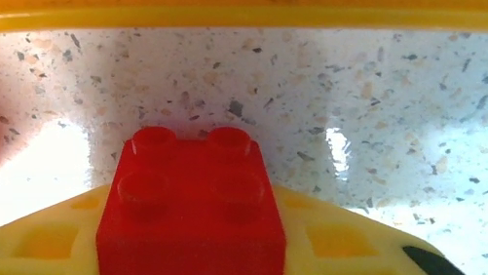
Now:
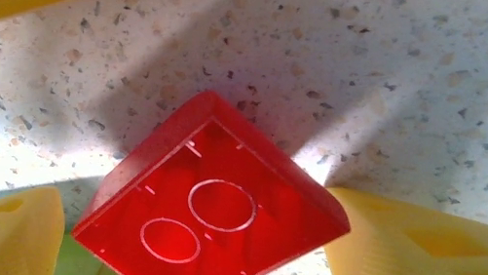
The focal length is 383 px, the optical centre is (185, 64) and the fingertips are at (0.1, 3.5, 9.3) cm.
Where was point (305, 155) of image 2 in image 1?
out of view
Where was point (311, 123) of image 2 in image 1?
[2, 144]
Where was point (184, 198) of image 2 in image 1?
out of view
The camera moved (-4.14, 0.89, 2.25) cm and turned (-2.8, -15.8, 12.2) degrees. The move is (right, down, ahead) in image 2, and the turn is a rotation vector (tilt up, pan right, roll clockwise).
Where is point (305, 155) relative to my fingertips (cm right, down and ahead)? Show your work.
In image 1: out of view, so can't triangulate
Depth by eye: about 8.7 cm
Right of the camera = (x - centre x) * depth / focal length = (305 - 185) * 8.7 / 383 = 2.7 cm
Down from the camera = (y - centre y) * depth / focal length = (155 - 64) * 8.7 / 383 = 2.1 cm
From the fingertips = (right, down, depth) - fingertips = (2.7, 2.1, 8.7) - (0.1, 3.5, 9.3) = (2.6, -1.4, -0.6) cm
Between the fingers? maybe
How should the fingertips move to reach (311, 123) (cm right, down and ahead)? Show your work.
In image 1: (2, 144)
Lens distortion: small
Without the rotation = (2, 144) rotated by (2.8, 15.8, -12.2) degrees = (136, 142)
Shift in x = 136 - 311 = -175 px
Pixels from centre = 136 - 185 = -49 px
Depth = (focal length * move right - pixels from centre * move ahead) / shift = (383 * (-4.14) - (-49) * 2.25) / (-175) = (-1585.62 - (-110.25)) / (-175) = -1475.37 / (-175) = 8.4 cm
Right of the camera = (x - centre x) * depth / focal length = (311 - 185) * 8.4 / 383 = 2.8 cm
Down from the camera = (y - centre y) * depth / focal length = (123 - 64) * 8.4 / 383 = 1.3 cm
From the fingertips = (right, down, depth) - fingertips = (2.8, 1.3, 8.4) - (0.1, 3.5, 9.3) = (2.7, -2.2, -0.9) cm
Between the fingers? no
